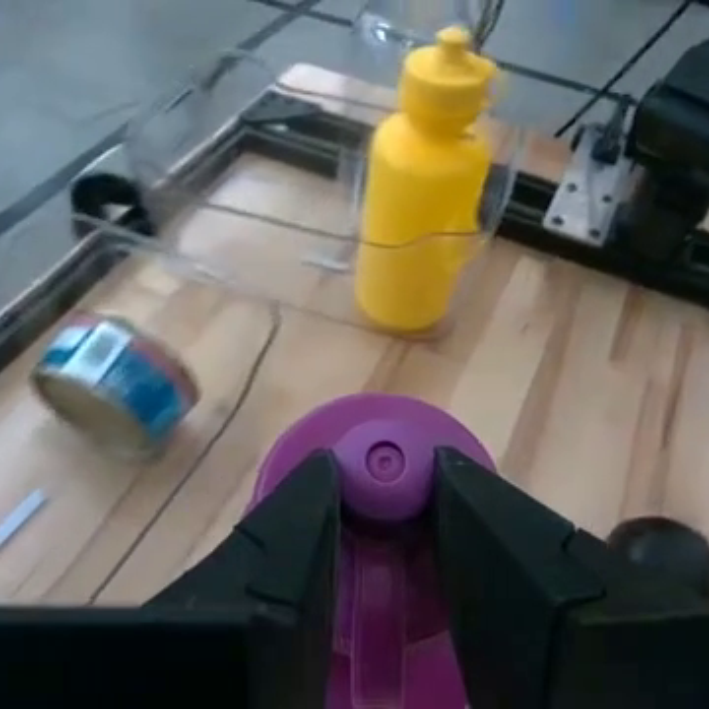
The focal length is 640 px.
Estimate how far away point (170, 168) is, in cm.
51.8
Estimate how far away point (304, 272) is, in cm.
49.7
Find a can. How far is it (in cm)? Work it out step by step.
Position in the image: (115, 383)
Edges: (52, 341), (178, 425)
Apparent size = √((178 − 52)² + (425 − 341)²) = 151 px
Physical size ≈ 7.9 cm
Distance from the camera = focal length × physical size / apparent size = 640 × 7.9 / 151 = 33.5 cm
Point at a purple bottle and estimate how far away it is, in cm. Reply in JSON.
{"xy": [394, 668], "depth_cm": 9.9}
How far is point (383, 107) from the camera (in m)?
0.428
